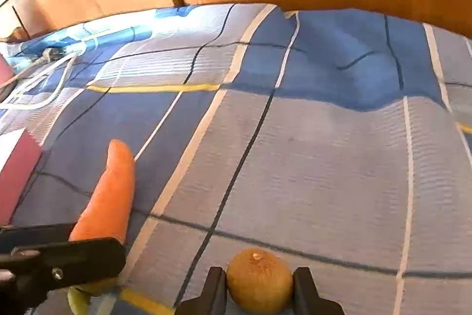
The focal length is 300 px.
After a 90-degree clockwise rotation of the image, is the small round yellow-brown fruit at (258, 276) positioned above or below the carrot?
Below.
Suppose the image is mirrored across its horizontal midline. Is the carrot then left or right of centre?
Left.
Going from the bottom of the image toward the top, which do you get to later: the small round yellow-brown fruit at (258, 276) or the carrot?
The carrot.
